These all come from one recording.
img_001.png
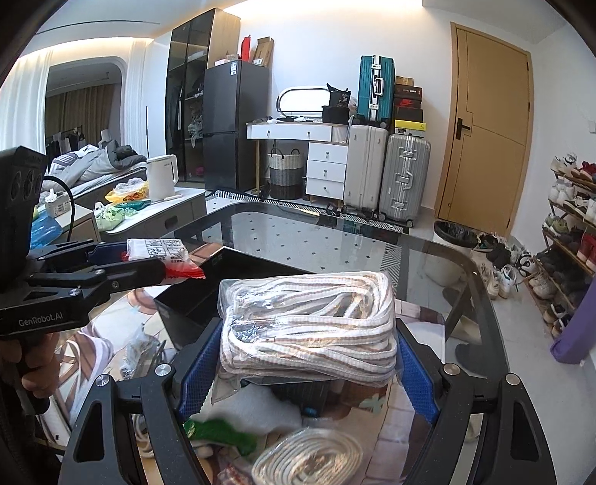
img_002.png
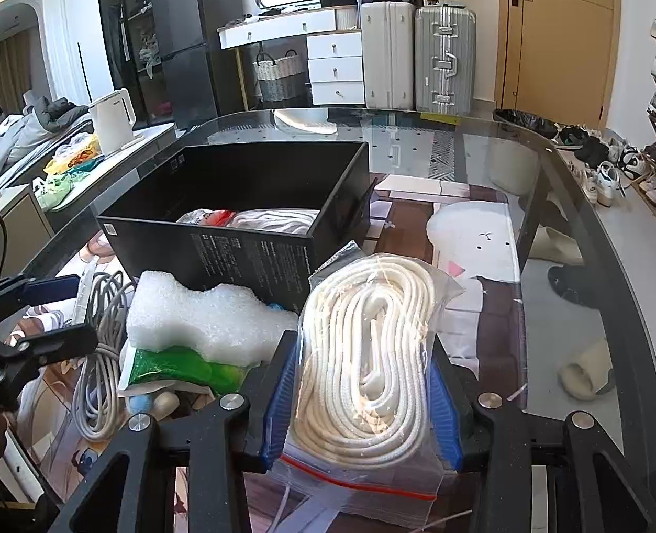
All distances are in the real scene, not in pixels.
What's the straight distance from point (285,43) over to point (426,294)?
approx. 2522 millimetres
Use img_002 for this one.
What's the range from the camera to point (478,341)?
approx. 175 millimetres
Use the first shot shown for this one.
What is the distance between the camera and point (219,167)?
approx. 2327 millimetres
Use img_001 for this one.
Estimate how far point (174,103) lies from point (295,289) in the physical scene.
approx. 3195 millimetres
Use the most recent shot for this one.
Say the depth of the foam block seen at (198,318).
approx. 152 millimetres
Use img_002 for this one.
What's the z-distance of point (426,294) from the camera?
approx. 119 millimetres
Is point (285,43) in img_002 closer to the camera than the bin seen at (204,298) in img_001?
nope
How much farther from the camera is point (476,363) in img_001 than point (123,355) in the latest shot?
48 millimetres
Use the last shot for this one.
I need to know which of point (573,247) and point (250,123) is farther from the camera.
point (250,123)
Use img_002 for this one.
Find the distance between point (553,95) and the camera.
approx. 1650 millimetres
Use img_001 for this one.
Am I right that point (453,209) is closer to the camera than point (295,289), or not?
nope
